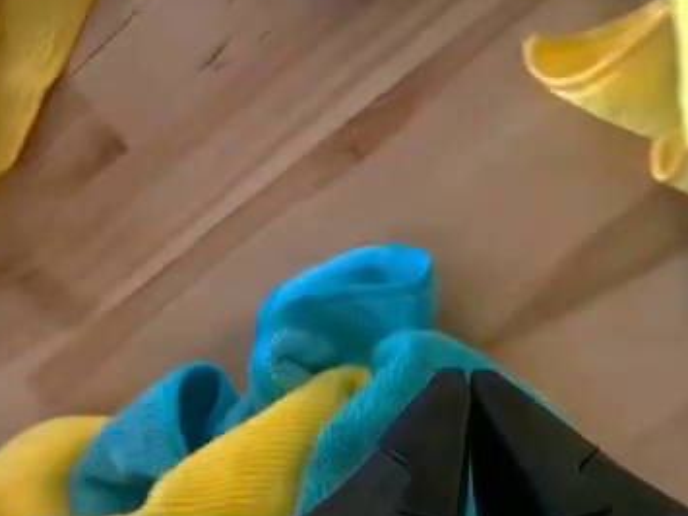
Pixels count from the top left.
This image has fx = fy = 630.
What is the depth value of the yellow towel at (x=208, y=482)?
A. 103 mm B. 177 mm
B. 177 mm
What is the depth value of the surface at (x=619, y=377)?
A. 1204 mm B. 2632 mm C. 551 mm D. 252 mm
D. 252 mm
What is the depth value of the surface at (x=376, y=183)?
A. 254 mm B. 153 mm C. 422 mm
A. 254 mm
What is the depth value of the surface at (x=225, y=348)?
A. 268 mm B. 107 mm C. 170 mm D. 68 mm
A. 268 mm
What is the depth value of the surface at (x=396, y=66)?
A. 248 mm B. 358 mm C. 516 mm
A. 248 mm
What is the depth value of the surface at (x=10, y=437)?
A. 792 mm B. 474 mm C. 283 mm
C. 283 mm
